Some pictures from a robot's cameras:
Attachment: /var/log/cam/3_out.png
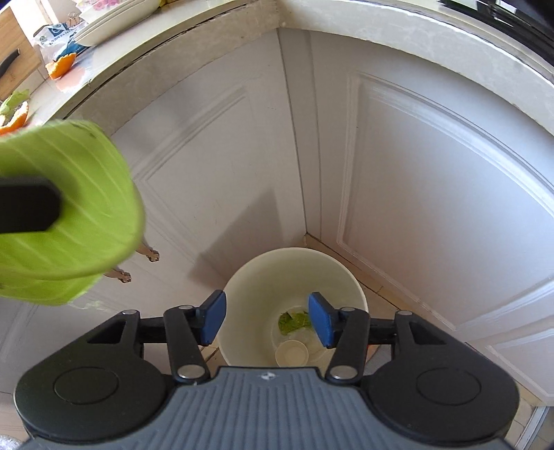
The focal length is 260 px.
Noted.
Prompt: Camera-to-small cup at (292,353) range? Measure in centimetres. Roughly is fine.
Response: I'd estimate 52 cm.

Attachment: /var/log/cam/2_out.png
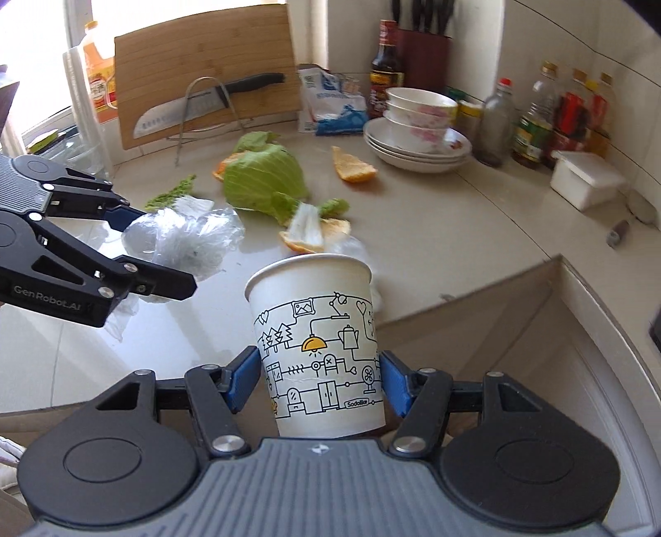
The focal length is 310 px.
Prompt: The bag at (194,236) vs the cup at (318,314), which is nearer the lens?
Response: The cup is nearer.

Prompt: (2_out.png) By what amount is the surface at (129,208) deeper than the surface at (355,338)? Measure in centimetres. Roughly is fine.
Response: It's 5 cm deeper.

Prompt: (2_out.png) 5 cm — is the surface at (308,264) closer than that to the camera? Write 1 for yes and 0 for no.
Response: 0

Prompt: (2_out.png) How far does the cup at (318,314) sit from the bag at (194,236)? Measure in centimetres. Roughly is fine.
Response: Roughly 10 cm.

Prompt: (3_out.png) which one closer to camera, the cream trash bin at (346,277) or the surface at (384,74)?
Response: The surface at (384,74) is closest.

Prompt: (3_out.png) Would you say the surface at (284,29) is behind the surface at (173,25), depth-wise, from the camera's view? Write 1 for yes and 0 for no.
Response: 1

